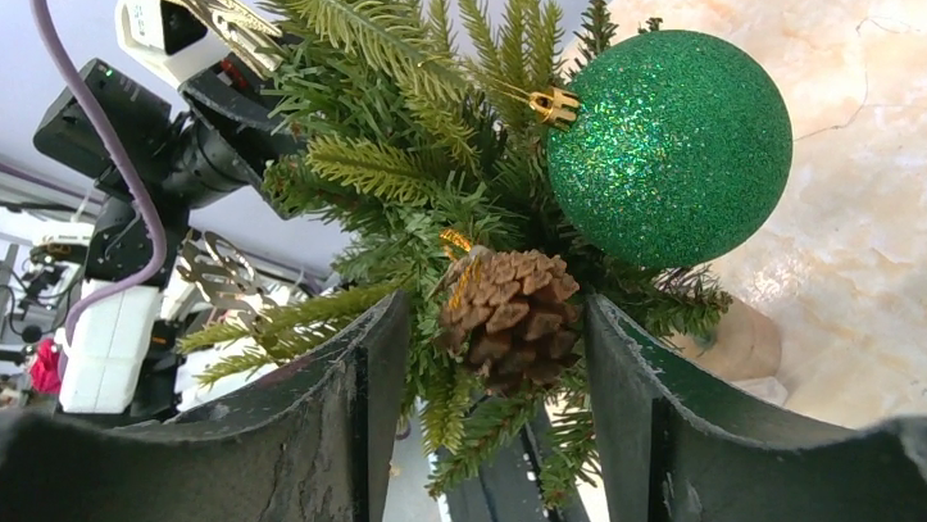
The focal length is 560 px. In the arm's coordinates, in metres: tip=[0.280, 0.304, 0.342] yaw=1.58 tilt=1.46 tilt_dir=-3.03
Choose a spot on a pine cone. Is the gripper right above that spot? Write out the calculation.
Pine cone: at (508, 314)
Going straight down, the gripper lands at: (505, 309)
Error right in the picture ≈ 0.000 m
Error up in the picture ≈ -0.002 m
Picture right, in the arm's axes = (cos(yaw), sin(yaw)) = (cos(1.58), sin(1.58)) = (-0.009, 1.000)
Picture up, in the arm's axes = (-sin(yaw), cos(yaw)) = (-1.000, -0.009)
Move = error right * picture right + error up * picture up = 0.000 * (-0.009, 1.000) + (-0.002) * (-1.000, -0.009) = (0.002, 0.000) m
New position = tip + move = (0.280, 0.304) + (0.002, 0.000) = (0.282, 0.304) m
Length of the move = sqrt(0.002^2 + 0.000^2) = 0.002 m
Lined up (within 0.02 m)? 0.002 < 0.02, so yes
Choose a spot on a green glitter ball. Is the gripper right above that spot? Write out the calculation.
Green glitter ball: at (671, 159)
Going straight down, the gripper lands at: (505, 309)
Error right in the picture ≈ 0.047 m
Error up in the picture ≈ 0.035 m
Picture right, in the arm's axes = (cos(yaw), sin(yaw)) = (cos(1.58), sin(1.58)) = (-0.009, 1.000)
Picture up, in the arm's axes = (-sin(yaw), cos(yaw)) = (-1.000, -0.009)
Move = error right * picture right + error up * picture up = 0.047 * (-0.009, 1.000) + 0.035 * (-1.000, -0.009) = (-0.035, 0.047) m
New position = tip + move = (0.280, 0.304) + (-0.035, 0.047) = (0.245, 0.351) m
Length of the move = sqrt((-0.035)^2 + 0.047^2) = 0.059 m
Lined up (within 0.02 m)? 0.059 >= 0.02, so no
